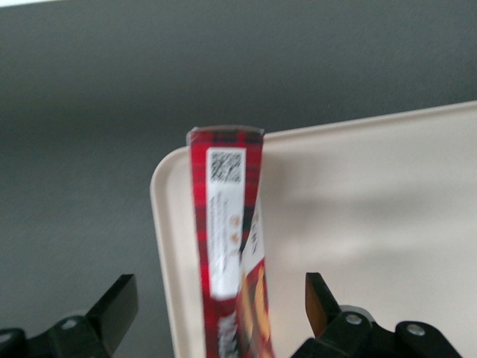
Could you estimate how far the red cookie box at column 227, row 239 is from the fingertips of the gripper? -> It measures 3.4 cm.
